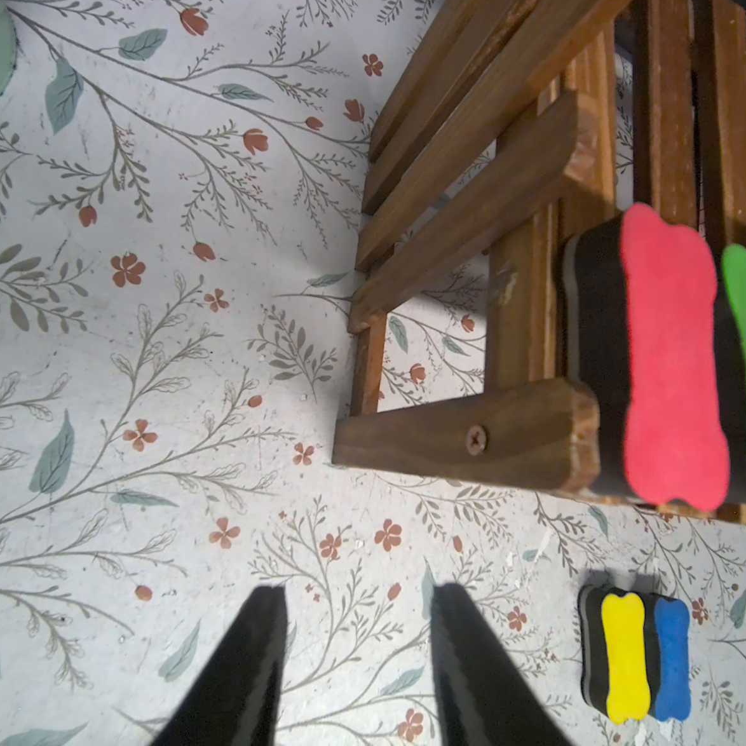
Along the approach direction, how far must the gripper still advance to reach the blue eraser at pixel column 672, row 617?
12.5 cm or so.
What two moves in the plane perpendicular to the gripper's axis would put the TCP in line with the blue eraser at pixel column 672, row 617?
In the end effector's frame, pointing the fingers straight at the blue eraser at pixel column 672, row 617 calls for a shift of 22.0 cm to the right and 18.8 cm down.
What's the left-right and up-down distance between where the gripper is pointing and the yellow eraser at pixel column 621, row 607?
I'd say 17.7 cm to the right and 17.1 cm down.
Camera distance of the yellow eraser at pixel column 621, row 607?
Depth: 27.9 cm.
